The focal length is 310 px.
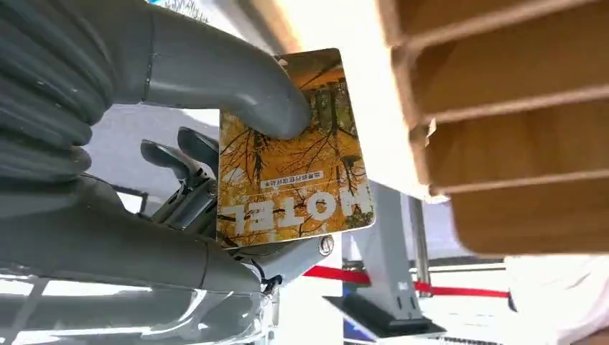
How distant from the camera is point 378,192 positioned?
1364mm
